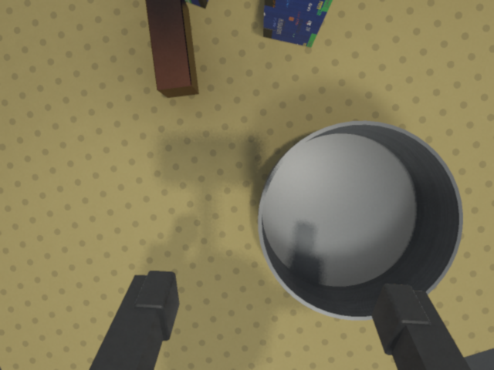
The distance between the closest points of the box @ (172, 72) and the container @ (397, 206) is 0.080m.
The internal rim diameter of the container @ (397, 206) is 0.120m.
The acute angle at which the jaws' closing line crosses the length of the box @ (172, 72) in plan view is 81°.
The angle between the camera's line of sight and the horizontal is 85°.
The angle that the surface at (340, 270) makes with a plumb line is 90°.
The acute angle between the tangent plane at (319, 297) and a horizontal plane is 89°.
